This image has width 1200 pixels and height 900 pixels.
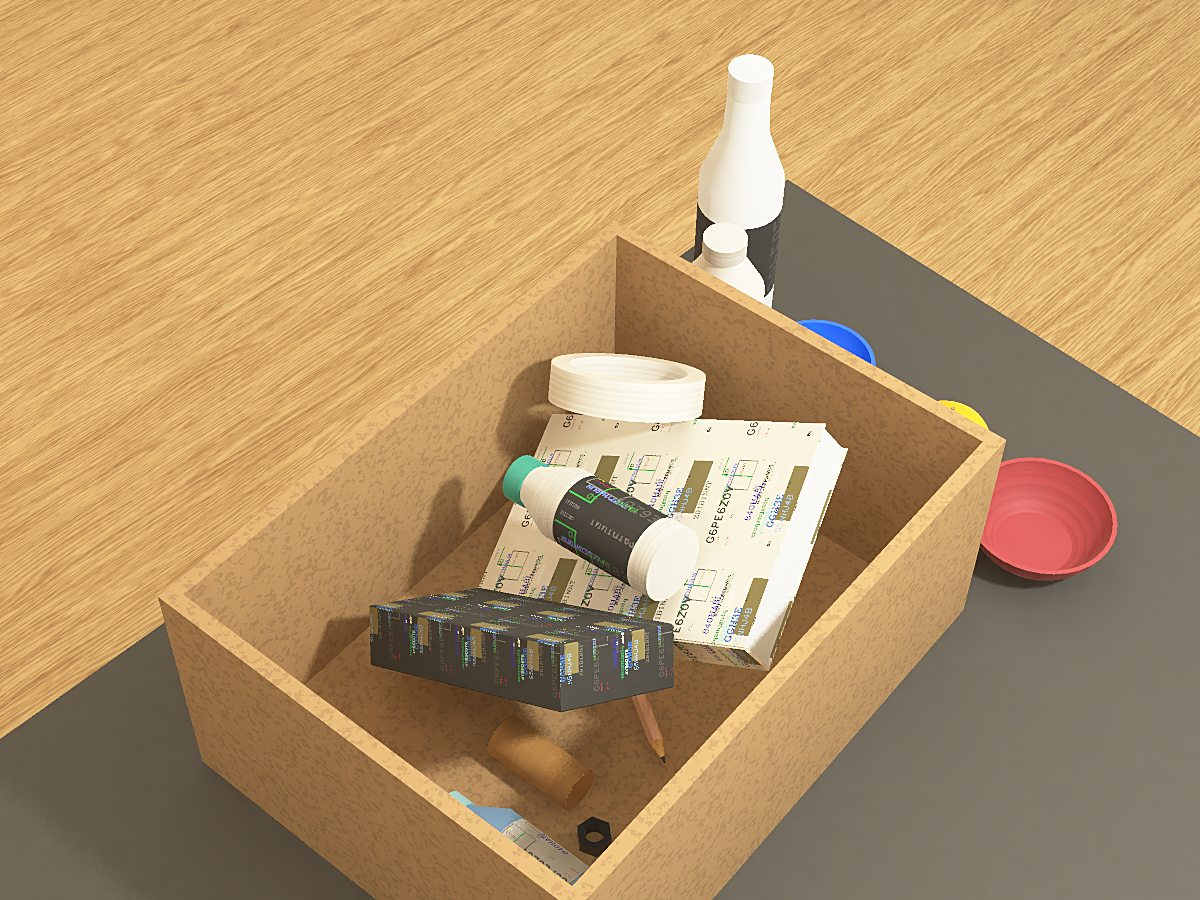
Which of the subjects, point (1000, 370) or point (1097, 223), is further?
point (1097, 223)

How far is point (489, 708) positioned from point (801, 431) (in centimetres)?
26.5

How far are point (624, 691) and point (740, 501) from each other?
144mm

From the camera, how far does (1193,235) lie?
9.352ft

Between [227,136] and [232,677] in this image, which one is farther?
[227,136]

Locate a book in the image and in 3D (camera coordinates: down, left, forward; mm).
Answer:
[712, 492], at (26, -68, 1180)

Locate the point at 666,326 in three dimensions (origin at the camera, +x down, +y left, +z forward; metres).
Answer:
(-0.082, -0.044, 1.294)

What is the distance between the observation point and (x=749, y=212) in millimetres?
1343

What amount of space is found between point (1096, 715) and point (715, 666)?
9.54 inches

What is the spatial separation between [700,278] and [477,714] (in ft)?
1.02

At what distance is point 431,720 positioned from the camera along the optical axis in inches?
48.03

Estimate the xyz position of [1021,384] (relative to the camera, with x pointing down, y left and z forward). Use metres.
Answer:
(-0.048, -0.307, 1.418)

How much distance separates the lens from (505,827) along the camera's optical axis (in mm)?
1114

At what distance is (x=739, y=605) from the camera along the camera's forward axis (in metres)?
1.12

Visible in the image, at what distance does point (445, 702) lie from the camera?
1229 mm

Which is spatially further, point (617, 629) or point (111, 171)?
point (111, 171)

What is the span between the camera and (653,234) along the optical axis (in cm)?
284.1

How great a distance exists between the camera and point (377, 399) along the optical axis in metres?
2.62
